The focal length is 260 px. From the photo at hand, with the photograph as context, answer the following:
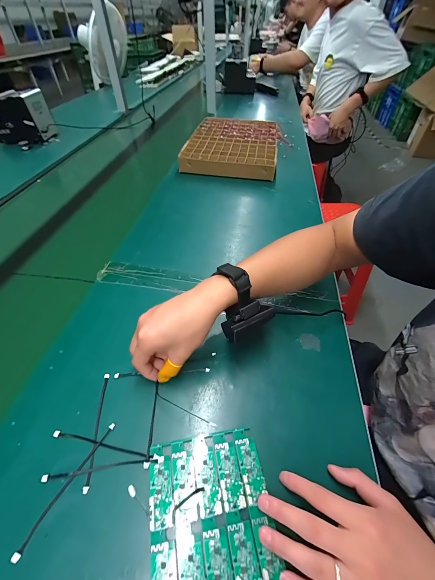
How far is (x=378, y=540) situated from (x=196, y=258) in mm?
439

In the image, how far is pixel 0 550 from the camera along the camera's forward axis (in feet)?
0.783

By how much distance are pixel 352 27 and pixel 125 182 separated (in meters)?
1.183

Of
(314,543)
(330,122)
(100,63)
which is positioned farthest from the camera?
(100,63)

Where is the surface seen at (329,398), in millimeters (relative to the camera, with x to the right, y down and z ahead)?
(146, 141, 334)

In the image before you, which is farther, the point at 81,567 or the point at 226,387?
the point at 226,387

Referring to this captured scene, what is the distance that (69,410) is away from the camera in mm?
322

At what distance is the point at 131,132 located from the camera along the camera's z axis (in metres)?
1.244

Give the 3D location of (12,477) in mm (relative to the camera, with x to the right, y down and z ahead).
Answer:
(-221, 202, 276)

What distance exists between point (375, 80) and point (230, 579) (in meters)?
1.673

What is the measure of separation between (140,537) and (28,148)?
3.912 feet

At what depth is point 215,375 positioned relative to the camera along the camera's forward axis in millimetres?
358

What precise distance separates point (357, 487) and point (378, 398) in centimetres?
14.2

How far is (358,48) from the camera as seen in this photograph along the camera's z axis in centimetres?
112.3

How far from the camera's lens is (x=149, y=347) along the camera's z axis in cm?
29.8

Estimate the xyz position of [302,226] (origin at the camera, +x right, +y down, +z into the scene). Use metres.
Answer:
(0.209, -0.156, 0.629)

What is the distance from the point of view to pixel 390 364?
343mm

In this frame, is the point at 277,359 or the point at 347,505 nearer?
the point at 347,505

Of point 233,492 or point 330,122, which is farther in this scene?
point 330,122

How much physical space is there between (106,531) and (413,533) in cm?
28.3

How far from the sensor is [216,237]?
1.852 feet

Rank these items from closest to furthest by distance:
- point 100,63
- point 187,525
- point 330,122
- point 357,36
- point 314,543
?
point 314,543 → point 187,525 → point 357,36 → point 330,122 → point 100,63

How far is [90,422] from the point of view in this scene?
315 mm
